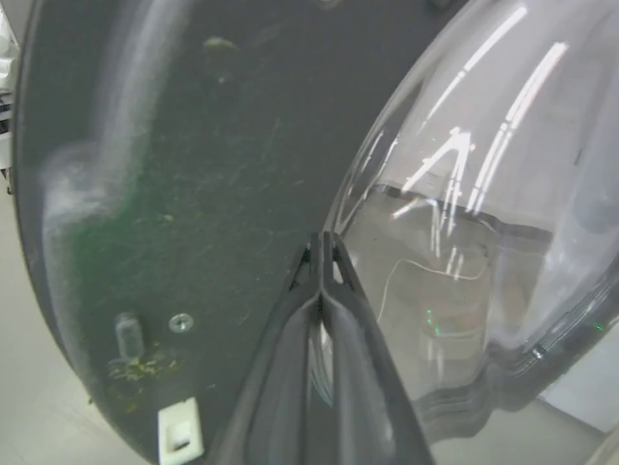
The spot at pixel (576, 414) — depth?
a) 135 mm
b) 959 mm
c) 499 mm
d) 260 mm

c

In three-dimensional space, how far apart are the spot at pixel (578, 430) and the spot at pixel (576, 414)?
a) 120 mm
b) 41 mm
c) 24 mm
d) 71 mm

c

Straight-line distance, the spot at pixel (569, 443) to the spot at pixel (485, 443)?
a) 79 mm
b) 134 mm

b

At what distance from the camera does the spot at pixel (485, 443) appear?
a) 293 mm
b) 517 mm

b

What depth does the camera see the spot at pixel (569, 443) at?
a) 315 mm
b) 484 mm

b

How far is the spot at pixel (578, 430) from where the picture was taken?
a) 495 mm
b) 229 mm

a

